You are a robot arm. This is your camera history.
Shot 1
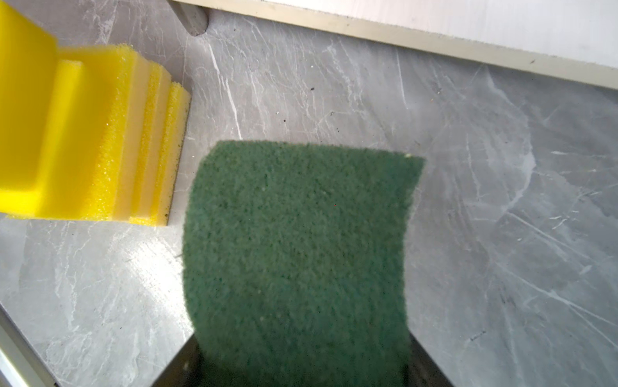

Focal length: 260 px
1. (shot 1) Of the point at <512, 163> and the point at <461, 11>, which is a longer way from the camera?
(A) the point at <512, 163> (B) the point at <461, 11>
(A) the point at <512, 163>
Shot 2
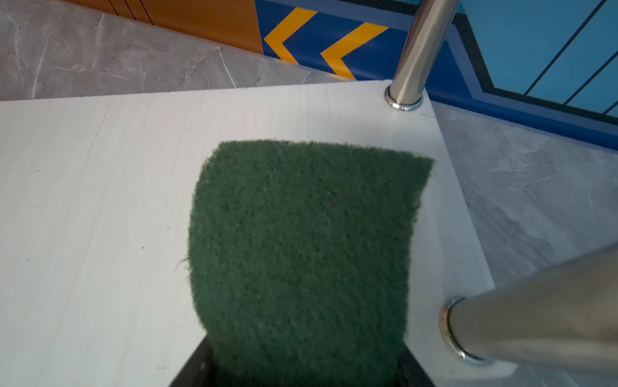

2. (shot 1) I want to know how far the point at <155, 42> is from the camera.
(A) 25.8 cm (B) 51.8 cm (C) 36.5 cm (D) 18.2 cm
(A) 25.8 cm
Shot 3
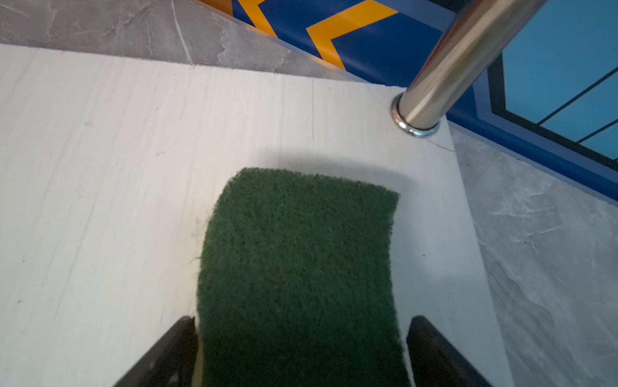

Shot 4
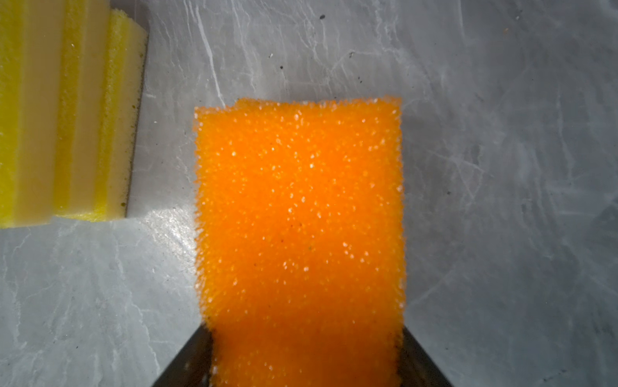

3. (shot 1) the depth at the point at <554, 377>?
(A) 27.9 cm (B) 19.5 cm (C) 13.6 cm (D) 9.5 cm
(B) 19.5 cm
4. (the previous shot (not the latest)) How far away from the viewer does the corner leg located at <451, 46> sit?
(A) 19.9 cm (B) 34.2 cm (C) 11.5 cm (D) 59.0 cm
(C) 11.5 cm
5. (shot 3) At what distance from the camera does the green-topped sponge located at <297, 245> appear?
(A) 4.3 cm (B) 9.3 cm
(B) 9.3 cm
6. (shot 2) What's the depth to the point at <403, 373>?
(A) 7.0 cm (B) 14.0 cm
(A) 7.0 cm
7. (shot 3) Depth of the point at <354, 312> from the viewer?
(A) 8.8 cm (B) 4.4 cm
(A) 8.8 cm
